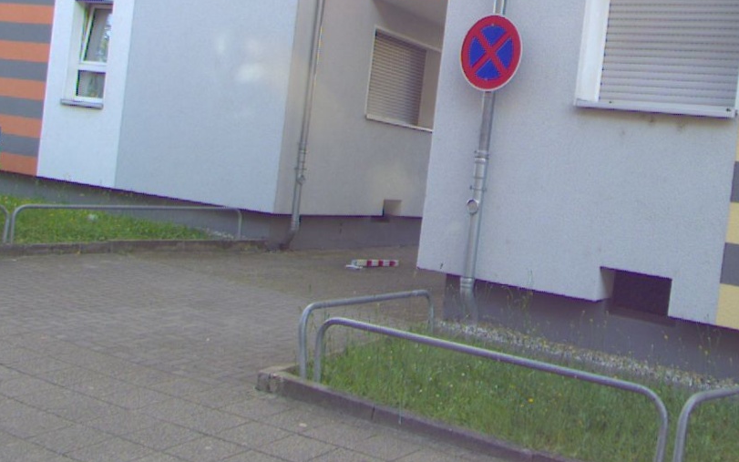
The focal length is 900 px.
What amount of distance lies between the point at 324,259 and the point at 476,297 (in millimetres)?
5228

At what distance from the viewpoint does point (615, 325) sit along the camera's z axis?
264 inches

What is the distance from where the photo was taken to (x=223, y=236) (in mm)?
12641

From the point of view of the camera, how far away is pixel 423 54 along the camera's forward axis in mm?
15291

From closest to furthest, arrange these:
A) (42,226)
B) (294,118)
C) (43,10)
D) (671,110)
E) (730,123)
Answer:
(730,123), (671,110), (42,226), (294,118), (43,10)

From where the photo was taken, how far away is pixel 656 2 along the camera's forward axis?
668 cm

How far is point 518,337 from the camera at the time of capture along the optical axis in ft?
23.2

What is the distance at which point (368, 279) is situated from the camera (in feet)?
35.5

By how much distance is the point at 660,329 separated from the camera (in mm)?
6500

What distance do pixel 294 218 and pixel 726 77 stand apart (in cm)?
704

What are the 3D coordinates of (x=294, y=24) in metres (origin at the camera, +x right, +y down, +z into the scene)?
(-0.94, -2.62, 11.98)

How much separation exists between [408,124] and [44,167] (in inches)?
224

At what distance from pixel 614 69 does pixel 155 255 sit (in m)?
6.09

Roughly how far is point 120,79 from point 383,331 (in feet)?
25.4

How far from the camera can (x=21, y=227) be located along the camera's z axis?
34.6 ft

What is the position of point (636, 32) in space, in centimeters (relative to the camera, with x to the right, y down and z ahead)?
(208, -149, 676)

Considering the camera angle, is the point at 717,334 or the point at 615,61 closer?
the point at 717,334

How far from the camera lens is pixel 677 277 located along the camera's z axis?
6.24m

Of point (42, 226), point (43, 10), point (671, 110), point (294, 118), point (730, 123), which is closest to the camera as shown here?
point (730, 123)

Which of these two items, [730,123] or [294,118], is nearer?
[730,123]

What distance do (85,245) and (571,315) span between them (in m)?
5.83

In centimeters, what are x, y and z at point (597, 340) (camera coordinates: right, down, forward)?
(176, 81, 679)
